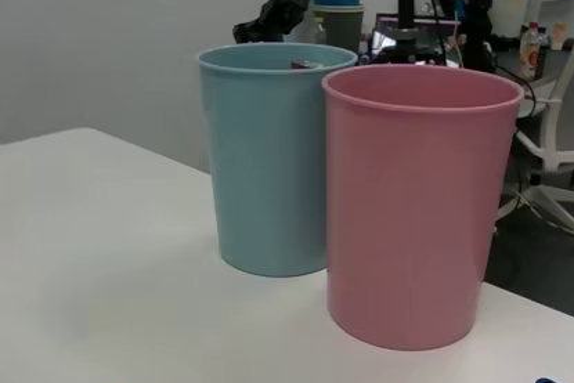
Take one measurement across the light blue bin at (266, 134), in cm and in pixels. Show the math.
True size ≈ 26.7 cm
Edges: (277, 43), (277, 275)
Size in pixels = 275 - 43 = 232 px
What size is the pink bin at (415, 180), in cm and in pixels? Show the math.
True size ≈ 26.3 cm
Edges: (423, 67), (423, 349)
Size in pixels = 349 - 67 = 282 px
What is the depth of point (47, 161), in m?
0.897
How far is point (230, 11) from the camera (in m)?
1.889
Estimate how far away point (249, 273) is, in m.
0.603
